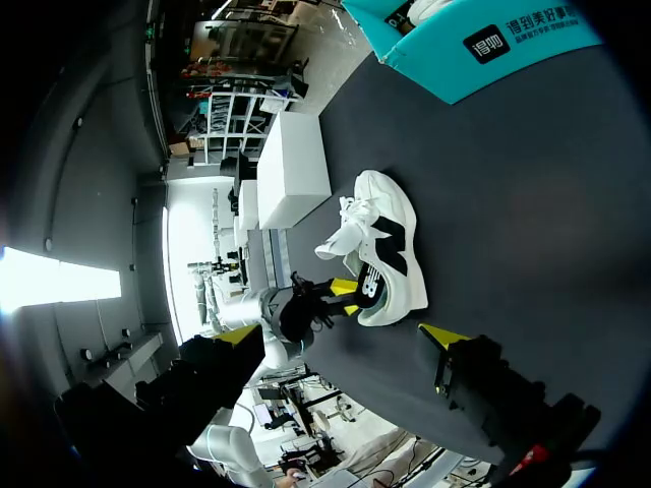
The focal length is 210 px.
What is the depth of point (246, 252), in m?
2.390
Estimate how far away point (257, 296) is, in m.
0.420
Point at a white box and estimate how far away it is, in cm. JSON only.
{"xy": [292, 170], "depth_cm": 53.9}
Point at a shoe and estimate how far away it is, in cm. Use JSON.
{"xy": [373, 239], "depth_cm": 34.0}
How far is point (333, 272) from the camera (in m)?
0.639
